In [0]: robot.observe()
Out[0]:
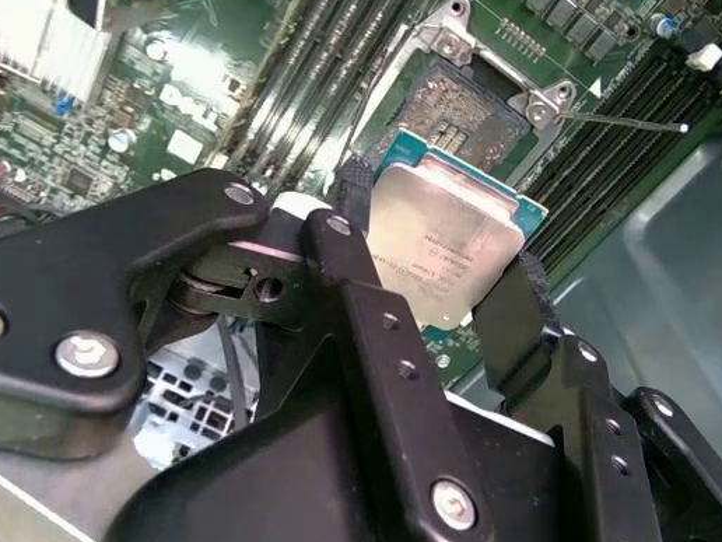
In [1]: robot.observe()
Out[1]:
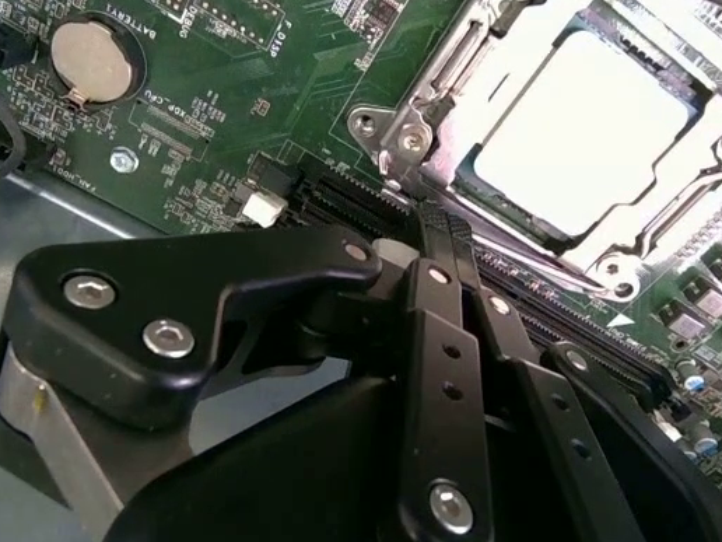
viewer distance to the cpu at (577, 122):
13.5 cm.
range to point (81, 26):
13.7 cm.
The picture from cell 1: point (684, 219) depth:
14.8 cm.
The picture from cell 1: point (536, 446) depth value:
8.1 cm.
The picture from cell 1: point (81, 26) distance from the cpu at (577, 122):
12.3 cm.
